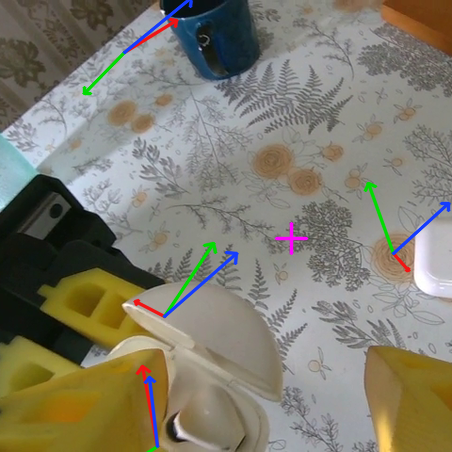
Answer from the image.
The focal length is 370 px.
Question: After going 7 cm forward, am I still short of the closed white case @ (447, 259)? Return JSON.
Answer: {"result": true}

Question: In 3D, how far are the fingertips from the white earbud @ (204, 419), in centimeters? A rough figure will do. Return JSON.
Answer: {"result_cm": 2}

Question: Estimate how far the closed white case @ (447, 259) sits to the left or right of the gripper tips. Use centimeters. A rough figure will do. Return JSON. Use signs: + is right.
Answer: {"right_cm": 13}

